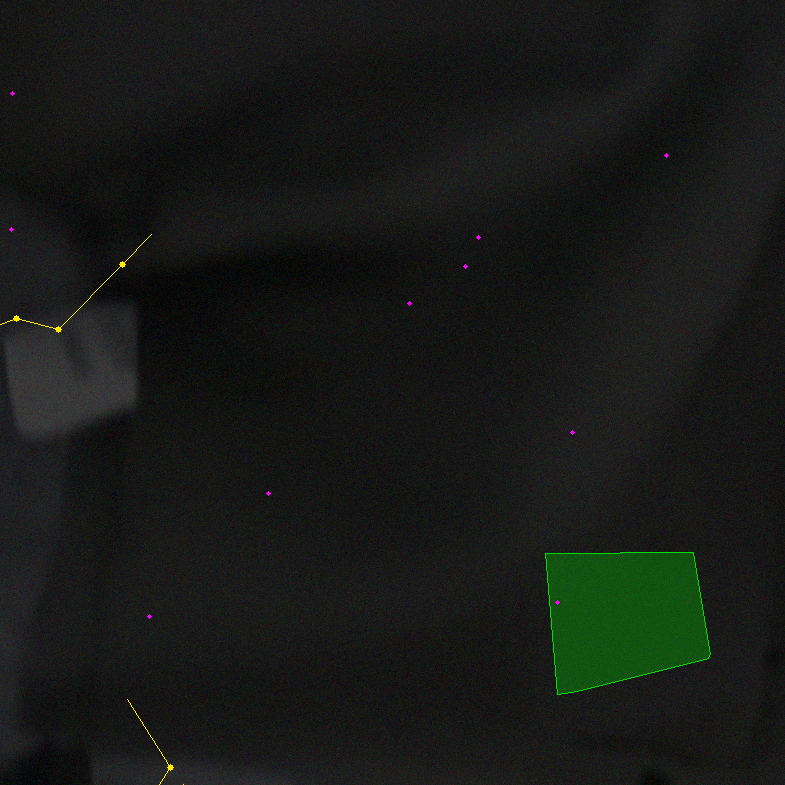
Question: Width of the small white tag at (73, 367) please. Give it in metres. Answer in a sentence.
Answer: To grasp the small white tag at (73, 367), the gripper must open about 0.013 meters.

